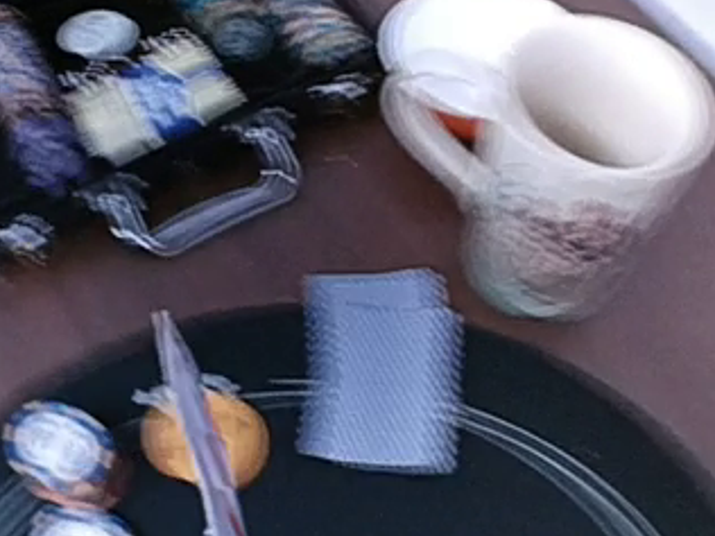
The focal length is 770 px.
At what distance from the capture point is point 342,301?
0.407 meters

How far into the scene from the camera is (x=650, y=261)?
43.1 centimetres

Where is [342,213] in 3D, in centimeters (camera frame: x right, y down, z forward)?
(-0.8, -3.1, 44.2)

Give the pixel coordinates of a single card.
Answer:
(216, 519)

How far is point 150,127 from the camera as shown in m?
0.438

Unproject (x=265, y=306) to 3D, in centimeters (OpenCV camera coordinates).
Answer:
(-4.9, 2.0, 40.6)

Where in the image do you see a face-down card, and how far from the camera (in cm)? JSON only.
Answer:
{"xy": [383, 367], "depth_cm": 38.1}

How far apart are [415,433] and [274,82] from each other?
0.236 m

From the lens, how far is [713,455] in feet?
1.217

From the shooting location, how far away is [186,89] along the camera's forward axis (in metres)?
0.452

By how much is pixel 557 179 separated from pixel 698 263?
0.181 metres

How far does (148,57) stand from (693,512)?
16.37 inches

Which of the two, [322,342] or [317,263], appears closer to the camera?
[322,342]

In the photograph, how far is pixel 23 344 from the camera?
1.286 feet

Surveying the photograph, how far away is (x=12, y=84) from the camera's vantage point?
1.426ft

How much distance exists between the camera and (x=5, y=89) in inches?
17.12

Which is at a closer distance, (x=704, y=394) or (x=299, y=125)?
(x=704, y=394)

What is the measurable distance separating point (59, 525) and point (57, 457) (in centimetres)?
3.4

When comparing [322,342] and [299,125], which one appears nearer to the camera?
[322,342]
